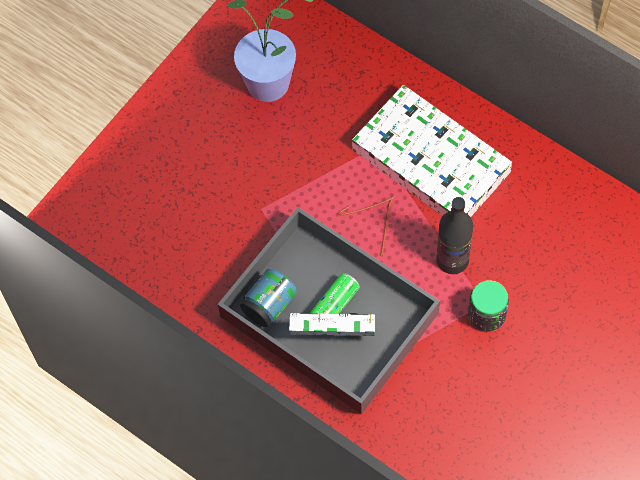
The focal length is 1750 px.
Input: Q: distance between the box at (430, 153) and the jar at (488, 306)? Measure in feet. Just the number.
Output: 1.4
Input: How far is the jar at (488, 306) from where the picture was taken? Measure in feet. Just the number.
Output: 12.7
Input: How distant is point (360, 377) from point (111, 382)? Measure in feet. Just the number.
Output: 2.3
Input: the depth at the box at (430, 153)? Measure in feet. Just the number.
Output: 13.4
